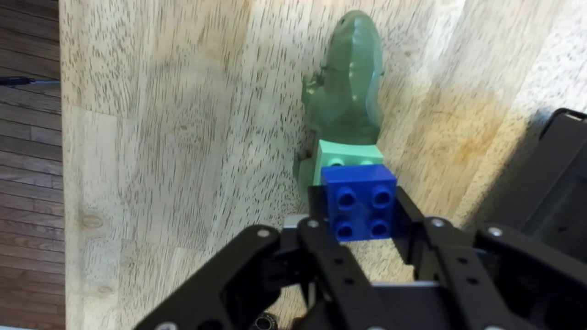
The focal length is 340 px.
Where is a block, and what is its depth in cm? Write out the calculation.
Location: (359, 206)
Edges: (357, 165), (362, 240)
Span in the image = √((362 − 357)² + (240 − 165)²) = 75 px
True span ≈ 3.5 cm
Depth = focal length × true span / span in the image = 340 × 3.5 / 75 = 15.9 cm
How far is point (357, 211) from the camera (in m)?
0.150
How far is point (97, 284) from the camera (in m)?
0.278
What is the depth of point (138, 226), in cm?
25.8
